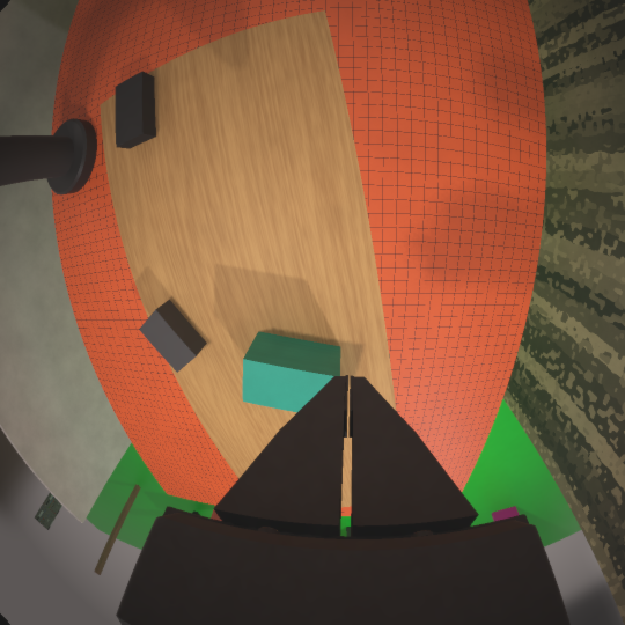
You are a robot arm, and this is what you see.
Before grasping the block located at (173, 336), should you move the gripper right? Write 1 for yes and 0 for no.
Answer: 0
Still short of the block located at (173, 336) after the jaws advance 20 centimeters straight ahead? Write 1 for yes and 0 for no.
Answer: 0
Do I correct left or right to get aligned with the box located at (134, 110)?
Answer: Left
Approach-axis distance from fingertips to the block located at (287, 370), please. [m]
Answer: 0.089 meters
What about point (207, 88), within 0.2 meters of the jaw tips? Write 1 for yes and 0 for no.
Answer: 0
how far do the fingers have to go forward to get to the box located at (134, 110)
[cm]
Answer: 11.4 centimeters
